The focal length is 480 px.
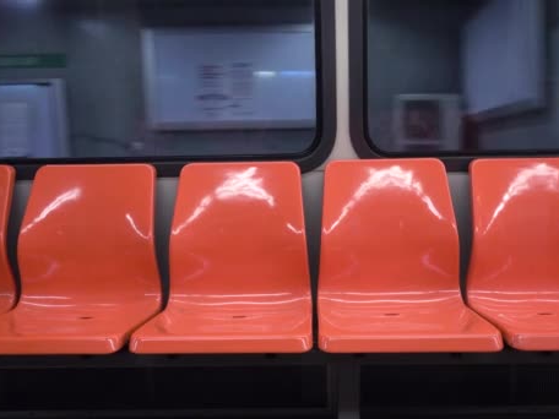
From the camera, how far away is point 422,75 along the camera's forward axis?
2.09 meters

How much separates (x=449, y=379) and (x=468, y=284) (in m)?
0.45

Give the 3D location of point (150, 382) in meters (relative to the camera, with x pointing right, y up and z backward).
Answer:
(-0.50, -0.67, -1.87)

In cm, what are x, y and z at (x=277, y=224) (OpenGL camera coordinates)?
(-1, -5, -164)

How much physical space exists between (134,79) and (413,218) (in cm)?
164

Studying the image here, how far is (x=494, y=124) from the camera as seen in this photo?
1981 millimetres

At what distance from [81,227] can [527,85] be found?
6.42 ft

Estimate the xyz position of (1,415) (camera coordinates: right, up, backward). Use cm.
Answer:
(-105, -78, -185)

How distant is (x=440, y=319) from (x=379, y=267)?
0.96ft

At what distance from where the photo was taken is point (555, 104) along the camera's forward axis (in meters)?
2.00

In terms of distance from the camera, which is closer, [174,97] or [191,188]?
[191,188]

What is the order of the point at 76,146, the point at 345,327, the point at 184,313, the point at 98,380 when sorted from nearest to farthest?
the point at 345,327, the point at 184,313, the point at 98,380, the point at 76,146

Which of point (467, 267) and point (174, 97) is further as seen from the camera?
point (174, 97)

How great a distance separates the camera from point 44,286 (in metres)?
1.70

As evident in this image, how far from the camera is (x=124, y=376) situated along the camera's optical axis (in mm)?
1878

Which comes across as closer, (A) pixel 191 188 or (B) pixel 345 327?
(B) pixel 345 327

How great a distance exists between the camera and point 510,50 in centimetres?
218

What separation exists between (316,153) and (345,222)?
1.22 ft

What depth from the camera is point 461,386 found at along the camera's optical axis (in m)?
1.79

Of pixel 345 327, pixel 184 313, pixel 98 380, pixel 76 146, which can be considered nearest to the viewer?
pixel 345 327

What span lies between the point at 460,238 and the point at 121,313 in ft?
4.17

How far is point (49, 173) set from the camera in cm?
180

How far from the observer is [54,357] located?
4.65ft
